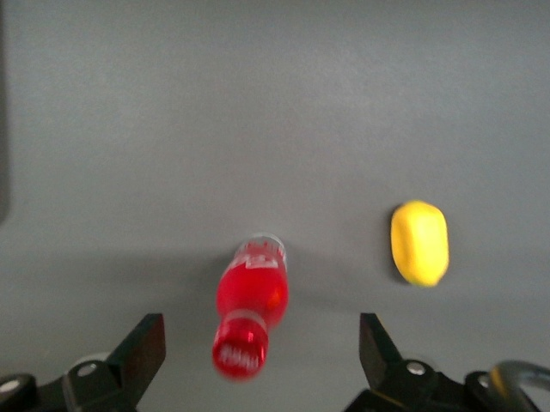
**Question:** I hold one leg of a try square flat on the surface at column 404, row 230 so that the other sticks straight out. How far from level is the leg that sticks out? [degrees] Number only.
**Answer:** 25

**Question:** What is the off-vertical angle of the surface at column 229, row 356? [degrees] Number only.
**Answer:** 75

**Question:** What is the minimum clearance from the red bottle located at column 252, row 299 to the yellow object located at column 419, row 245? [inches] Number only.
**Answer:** 4.2

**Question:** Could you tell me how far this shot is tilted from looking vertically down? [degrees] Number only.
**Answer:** 5

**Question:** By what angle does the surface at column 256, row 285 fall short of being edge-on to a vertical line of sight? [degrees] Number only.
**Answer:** 19

